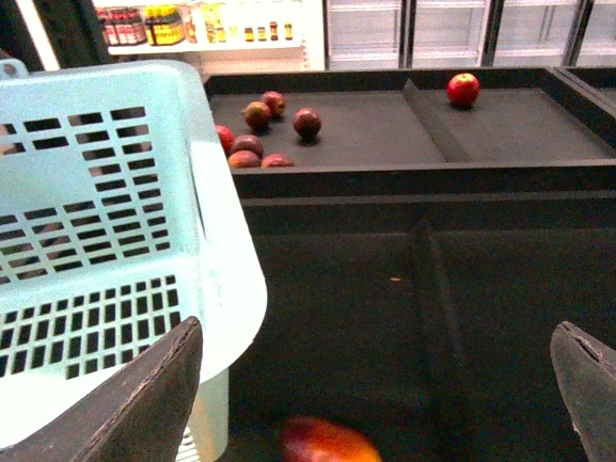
Question: Counting pixel columns from the left edge, does the basket seen at (129, 247) come before the middle column?
Answer: Yes.

Question: Left or right: which direction should I push the basket seen at (129, 247) to widen its gap from the photo's centre line?
Answer: Left.

